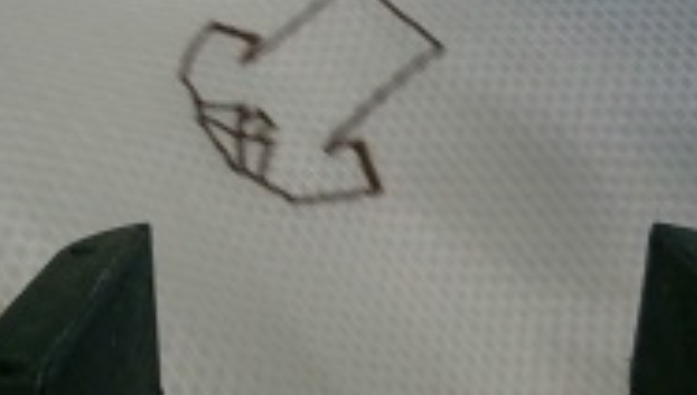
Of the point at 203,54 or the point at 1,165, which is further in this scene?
the point at 203,54

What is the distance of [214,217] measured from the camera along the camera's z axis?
186 mm

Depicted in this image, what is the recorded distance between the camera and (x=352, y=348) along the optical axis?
180mm

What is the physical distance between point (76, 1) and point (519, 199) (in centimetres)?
12.3

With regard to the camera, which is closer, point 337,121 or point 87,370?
point 87,370

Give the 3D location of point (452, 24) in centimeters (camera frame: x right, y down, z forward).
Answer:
(2.7, -4.5, 21.4)

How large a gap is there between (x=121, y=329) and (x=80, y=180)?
0.104 m

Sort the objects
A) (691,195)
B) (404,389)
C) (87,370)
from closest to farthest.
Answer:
(87,370) < (404,389) < (691,195)

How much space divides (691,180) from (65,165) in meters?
0.150

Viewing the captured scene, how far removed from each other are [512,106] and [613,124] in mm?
25

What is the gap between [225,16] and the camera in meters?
0.213

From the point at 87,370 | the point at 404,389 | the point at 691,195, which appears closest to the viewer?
the point at 87,370

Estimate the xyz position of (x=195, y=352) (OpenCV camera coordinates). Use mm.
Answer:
(-32, 33, 170)

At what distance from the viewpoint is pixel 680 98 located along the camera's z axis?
20.6 cm

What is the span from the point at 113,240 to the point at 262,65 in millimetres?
121

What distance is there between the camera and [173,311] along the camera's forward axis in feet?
0.569

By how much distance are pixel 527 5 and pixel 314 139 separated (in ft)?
0.221

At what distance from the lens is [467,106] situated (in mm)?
208

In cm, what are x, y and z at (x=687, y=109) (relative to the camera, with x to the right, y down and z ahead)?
(8.5, -2.2, 20.5)

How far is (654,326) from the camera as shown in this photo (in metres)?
0.100

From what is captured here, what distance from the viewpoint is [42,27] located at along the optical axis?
0.202m

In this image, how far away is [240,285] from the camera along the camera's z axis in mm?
180
